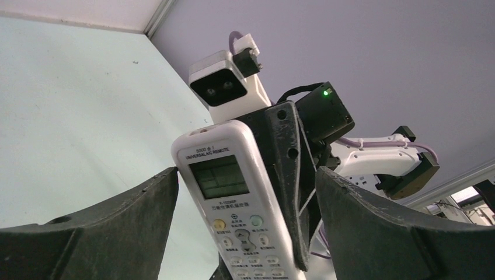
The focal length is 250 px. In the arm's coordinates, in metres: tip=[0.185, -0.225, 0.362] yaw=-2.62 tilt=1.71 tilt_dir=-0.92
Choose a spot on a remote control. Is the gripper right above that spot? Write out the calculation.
Remote control: at (233, 198)
Spot straight below the gripper: (246, 172)
Error right in the image ~ -0.001 m
Error up in the image ~ -0.014 m
Image right, in the arm's axes = (cos(yaw), sin(yaw)) = (cos(-2.62), sin(-2.62)) = (-0.867, -0.498)
Image up, in the arm's axes = (-sin(yaw), cos(yaw)) = (0.498, -0.867)
Move = error right * image right + error up * image up = -0.001 * (-0.867, -0.498) + (-0.014) * (0.498, -0.867) = (-0.006, 0.013) m
New position = tip + move = (0.185, -0.225) + (-0.006, 0.013) = (0.179, -0.212) m
Length of the move = sqrt((-0.006)**2 + 0.013**2) = 0.014 m
Lined up (within 0.02 m)? 0.014 < 0.02, so yes
